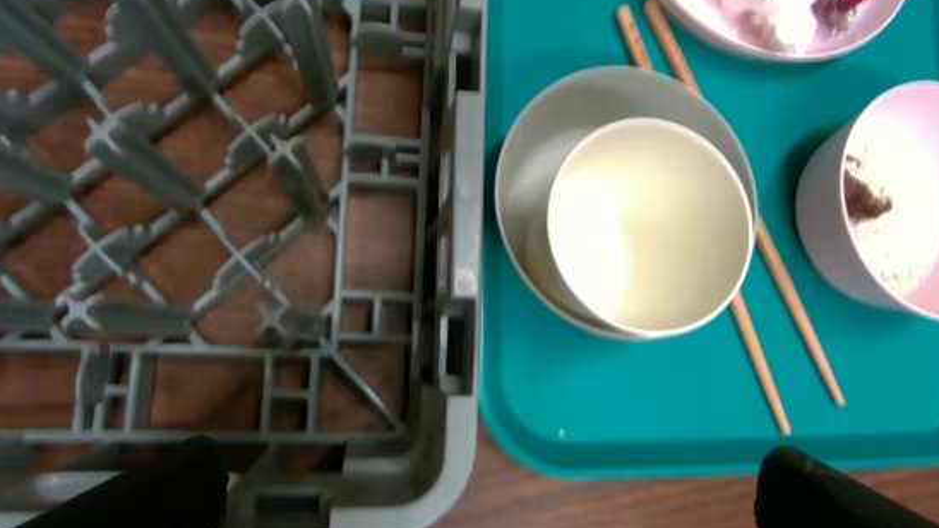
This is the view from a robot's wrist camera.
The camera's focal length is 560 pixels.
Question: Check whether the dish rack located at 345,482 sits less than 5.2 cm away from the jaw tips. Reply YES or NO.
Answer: NO

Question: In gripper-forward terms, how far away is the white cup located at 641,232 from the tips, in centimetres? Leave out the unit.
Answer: 11.2

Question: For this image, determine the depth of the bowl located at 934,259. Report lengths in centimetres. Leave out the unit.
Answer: 30.2

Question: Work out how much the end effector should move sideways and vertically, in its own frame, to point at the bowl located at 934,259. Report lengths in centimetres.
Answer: right: 24.2, down: 5.5

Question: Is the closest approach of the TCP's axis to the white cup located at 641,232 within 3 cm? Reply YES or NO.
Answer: NO

